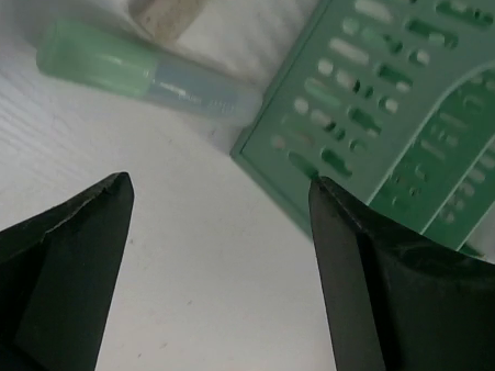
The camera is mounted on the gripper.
After mirroring the image top-to-bottom, is the green file rack located at (439,54) on the left or right side?
right
Sorting detections by x descending, would the green file rack located at (439,54) come before or after an object sitting exactly at the image centre?
before
